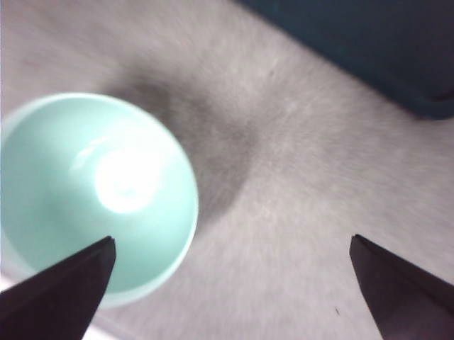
**Question:** Which vertical rule-of-thirds line is the plate at (369,42) farther from: left or right?
**Answer:** left

**Question:** Where, left or right, would the plate at (369,42) be in a left-right mirrored copy of the picture?
**Answer:** left

